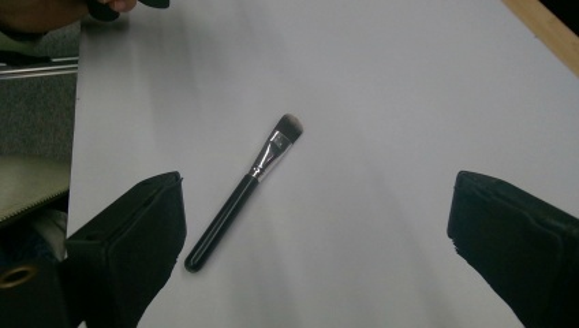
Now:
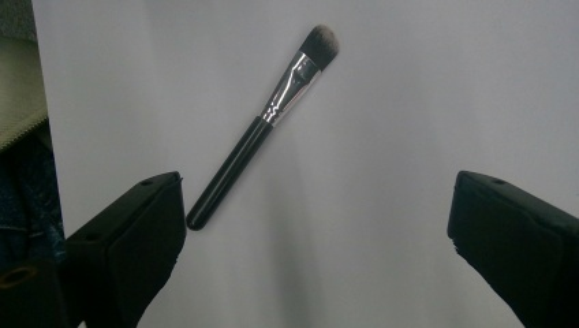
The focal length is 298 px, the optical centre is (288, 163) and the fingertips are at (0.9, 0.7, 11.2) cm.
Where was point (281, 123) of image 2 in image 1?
[265, 179]
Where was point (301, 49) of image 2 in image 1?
[275, 128]
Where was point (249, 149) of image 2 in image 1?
[240, 197]
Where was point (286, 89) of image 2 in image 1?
[266, 153]
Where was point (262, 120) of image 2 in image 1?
[250, 176]
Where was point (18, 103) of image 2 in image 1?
[29, 187]
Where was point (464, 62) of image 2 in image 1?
[394, 132]
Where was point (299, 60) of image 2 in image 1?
[275, 135]
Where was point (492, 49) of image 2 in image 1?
[410, 124]
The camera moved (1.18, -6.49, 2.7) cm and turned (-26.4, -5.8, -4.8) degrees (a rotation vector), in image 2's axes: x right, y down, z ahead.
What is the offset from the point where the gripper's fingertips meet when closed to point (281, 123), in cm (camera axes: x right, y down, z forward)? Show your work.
Same point in image 1: (265, 179)
Lens distortion: small
Without the rotation = (265, 179) rotated by (26.4, 5.8, 4.8) degrees = (300, 34)
Parallax in y = 34 − 123 = -89 px
Pixels from centre = 34 − 163 = -129 px
Depth = (focal length × move down − pixels from centre × move ahead) ÷ parallax = (298 × (-6.49) − (-129) × 2.7) ÷ (-89) = (-1934.02 − (-348.3)) ÷ (-89) = -1585.72 ÷ (-89) = 17.8 cm
Right of the camera = (x − centre x) × depth ÷ focal length = (281 − 288) × 17.8 ÷ 298 = -0.4 cm
Down from the camera = (y − centre y) × depth ÷ focal length = (123 − 163) × 17.8 ÷ 298 = -2.4 cm
From the fingertips = (right, down, depth) − fingertips = (-0.4, -2.4, 17.8) − (0.9, 0.7, 11.2) = (-1.3, -3.1, 6.6) cm
Between the fingers? no
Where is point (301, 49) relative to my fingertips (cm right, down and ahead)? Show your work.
Same point in image 1: (275, 128)
Lens distortion: small
Without the rotation = (275, 128) rotated by (26.4, 5.8, 4.8) degrees = (316, -31)
Parallax in y = -31 − 49 = -80 px
Pixels from centre = -31 − 163 = -194 px
Depth = (focal length × move down − pixels from centre × move ahead) ÷ parallax = (298 × (-6.49) − (-194) × 2.7) ÷ (-80) = (-1934.02 − (-523.8)) ÷ (-80) = -1410.22 ÷ (-80) = 17.6 cm
Right of the camera = (x − centre x) × depth ÷ focal length = (301 − 288) × 17.6 ÷ 298 = 0.8 cm
Down from the camera = (y − centre y) × depth ÷ focal length = (49 − 163) × 17.6 ÷ 298 = -6.7 cm
From the fingertips = (right, down, depth) − fingertips = (0.8, -6.7, 17.6) − (0.9, 0.7, 11.2) = (-0.1, -7.4, 6.4) cm
Between the fingers? no
